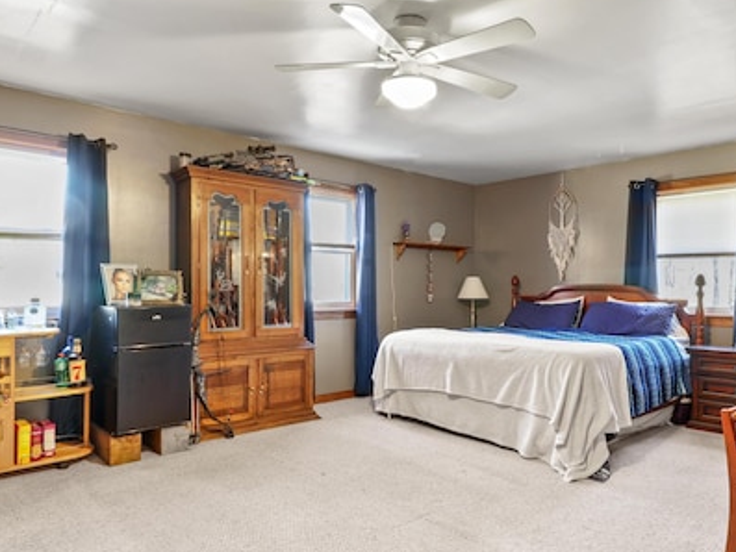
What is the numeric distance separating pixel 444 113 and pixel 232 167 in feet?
5.66

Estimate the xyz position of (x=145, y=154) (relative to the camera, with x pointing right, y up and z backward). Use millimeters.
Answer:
(-1709, 941, -4445)

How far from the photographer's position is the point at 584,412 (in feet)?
10.9

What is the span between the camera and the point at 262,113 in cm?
430

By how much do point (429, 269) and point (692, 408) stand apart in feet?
10.2

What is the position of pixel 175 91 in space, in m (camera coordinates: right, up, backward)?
(-1.28, 1.24, -3.84)

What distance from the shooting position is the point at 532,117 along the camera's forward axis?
4216mm

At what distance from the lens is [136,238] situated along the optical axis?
4.39 m

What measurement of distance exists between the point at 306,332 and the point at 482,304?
8.76 ft

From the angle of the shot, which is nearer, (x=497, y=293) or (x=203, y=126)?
(x=203, y=126)

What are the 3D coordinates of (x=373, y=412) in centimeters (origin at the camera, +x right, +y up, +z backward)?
(6, -124, -506)

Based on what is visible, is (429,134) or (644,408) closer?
(644,408)

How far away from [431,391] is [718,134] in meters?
3.28

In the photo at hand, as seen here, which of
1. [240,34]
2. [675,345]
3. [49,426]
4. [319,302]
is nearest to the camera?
[240,34]

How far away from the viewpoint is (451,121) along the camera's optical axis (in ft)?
14.4

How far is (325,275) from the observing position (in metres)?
5.76

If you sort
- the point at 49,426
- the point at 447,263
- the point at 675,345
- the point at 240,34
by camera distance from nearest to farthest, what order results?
1. the point at 240,34
2. the point at 49,426
3. the point at 675,345
4. the point at 447,263

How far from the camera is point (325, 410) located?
5169mm

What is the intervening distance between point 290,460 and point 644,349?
8.83 feet

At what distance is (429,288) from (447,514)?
389 cm

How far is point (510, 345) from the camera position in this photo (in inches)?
154

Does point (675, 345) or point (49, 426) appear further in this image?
point (675, 345)

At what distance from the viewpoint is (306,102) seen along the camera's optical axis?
3.99 meters
